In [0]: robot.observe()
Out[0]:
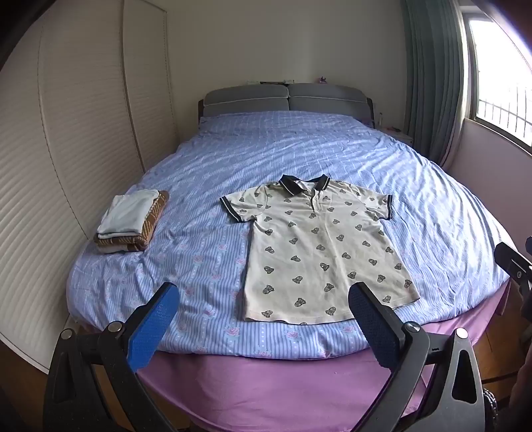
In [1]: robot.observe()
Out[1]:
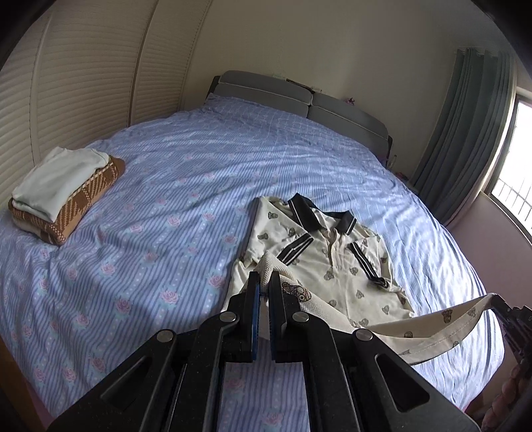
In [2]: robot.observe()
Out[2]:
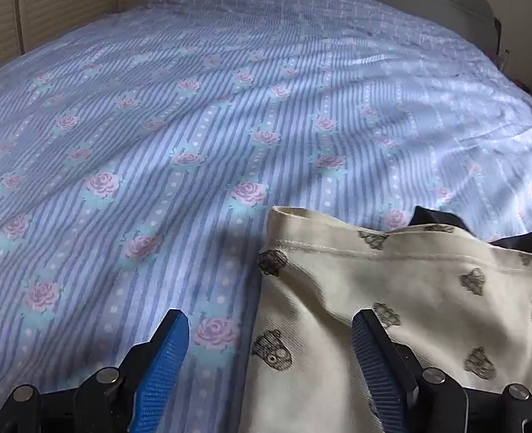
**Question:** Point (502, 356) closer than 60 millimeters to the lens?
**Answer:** No

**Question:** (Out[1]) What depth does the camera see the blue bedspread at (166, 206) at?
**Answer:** 353 millimeters

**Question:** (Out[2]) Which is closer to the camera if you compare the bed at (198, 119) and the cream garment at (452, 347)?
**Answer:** The cream garment

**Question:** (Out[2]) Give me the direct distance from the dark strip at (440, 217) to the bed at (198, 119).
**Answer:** 204 millimeters

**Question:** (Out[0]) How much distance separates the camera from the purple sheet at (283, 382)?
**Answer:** 248 millimeters

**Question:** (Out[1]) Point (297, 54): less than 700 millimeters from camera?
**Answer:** No

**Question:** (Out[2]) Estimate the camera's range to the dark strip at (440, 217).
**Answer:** 169 millimeters

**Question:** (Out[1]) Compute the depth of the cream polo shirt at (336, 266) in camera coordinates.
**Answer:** 357 millimeters

